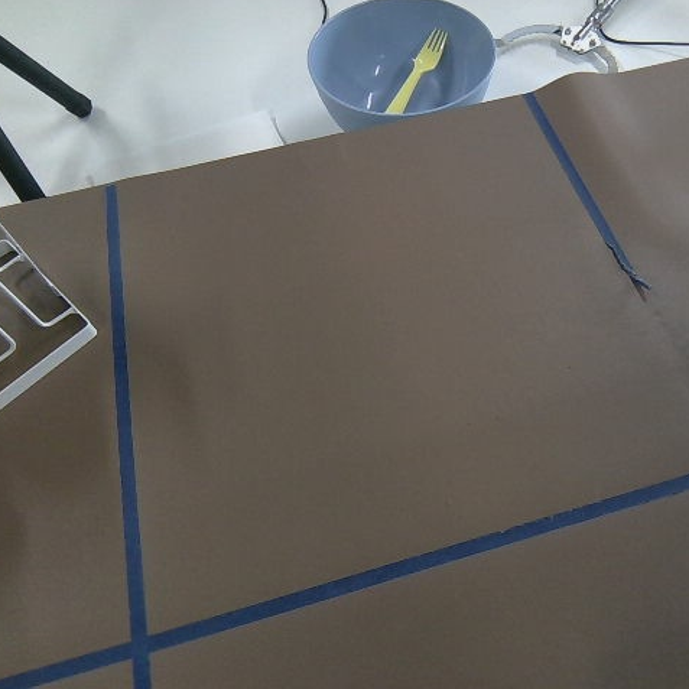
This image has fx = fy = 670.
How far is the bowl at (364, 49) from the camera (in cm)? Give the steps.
Physical size ≈ 19.3 cm
Edges: (313, 76), (492, 35)
Size in the image = sqrt((492 - 313)^2 + (76 - 35)^2) = 184 px
Distance = focal length * physical size / size in the image = 670 * 19.3 / 184 = 70.3 cm
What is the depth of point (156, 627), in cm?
41.1
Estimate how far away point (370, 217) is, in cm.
57.3
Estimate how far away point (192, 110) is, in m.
0.795
